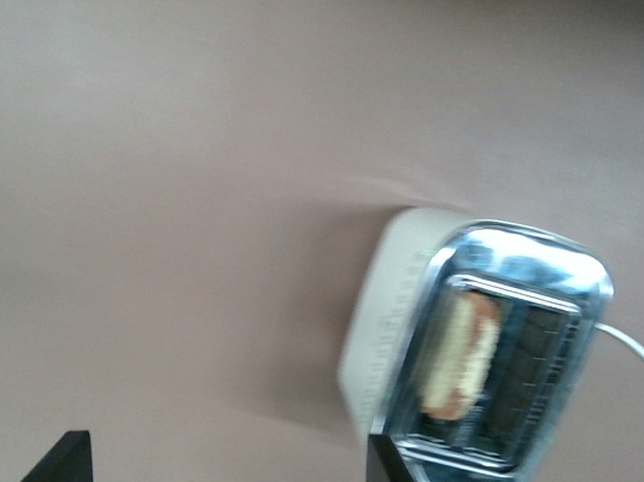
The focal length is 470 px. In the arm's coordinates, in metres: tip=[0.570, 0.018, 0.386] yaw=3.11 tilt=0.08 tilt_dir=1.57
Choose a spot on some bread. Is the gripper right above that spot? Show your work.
Bread: pixel (461, 359)
Where the gripper would land: (251, 262)
Offset right in the picture ≈ 0.174 m
Offset up in the picture ≈ -0.053 m
Picture right, in the arm's axes = (cos(yaw), sin(yaw)) = (cos(3.11), sin(3.11)) = (-1.000, 0.032)
Picture up, in the arm's axes = (-sin(yaw), cos(yaw)) = (-0.032, -1.000)
Move = offset right · picture right + offset up · picture up = 0.174 · (-1.000, 0.032) + (-0.053) · (-0.032, -1.000) = (-0.172, 0.059) m
New position = tip + move = (0.570, 0.018) + (-0.172, 0.059) = (0.398, 0.077) m
Distance to move = √((-0.172)² + 0.059²) = 0.182 m
Lined up (within 0.02 m)? 0.182 ≥ 0.02, so no
